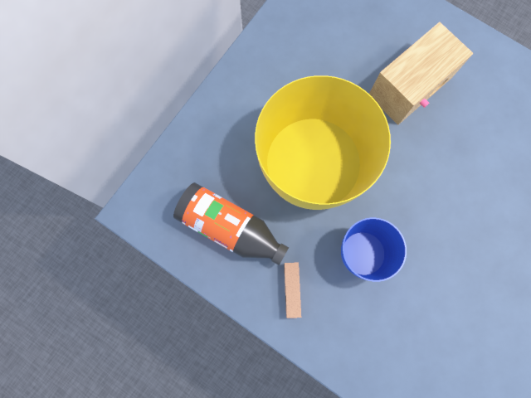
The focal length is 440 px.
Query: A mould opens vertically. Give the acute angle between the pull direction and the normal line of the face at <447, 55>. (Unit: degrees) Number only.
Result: 0
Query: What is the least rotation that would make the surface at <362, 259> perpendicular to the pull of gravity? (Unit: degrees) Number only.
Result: 0
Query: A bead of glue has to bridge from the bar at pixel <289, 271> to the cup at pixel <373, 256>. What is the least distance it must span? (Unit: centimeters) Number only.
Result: 6.3
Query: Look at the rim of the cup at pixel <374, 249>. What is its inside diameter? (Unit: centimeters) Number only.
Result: 8.3
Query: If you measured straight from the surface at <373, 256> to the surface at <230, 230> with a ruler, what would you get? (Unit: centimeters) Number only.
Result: 22.3
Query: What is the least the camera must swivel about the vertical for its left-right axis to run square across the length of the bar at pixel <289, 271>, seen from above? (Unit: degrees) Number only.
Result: 2
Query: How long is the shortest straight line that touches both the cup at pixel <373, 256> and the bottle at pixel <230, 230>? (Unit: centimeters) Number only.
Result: 7.4
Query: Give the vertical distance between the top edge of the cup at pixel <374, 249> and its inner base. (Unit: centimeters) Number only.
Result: 7.1
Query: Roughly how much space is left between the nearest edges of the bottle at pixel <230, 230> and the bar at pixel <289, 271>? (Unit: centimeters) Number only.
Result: 0.5
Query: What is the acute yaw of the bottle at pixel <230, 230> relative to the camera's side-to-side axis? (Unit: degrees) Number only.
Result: 29
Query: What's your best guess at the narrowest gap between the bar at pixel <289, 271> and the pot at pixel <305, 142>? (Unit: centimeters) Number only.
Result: 8.0
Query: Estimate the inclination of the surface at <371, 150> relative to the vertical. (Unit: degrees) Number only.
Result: 9
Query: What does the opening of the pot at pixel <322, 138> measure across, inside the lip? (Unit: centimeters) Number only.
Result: 17.8
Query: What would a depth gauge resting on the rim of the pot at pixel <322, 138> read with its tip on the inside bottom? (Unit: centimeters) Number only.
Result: 11.5
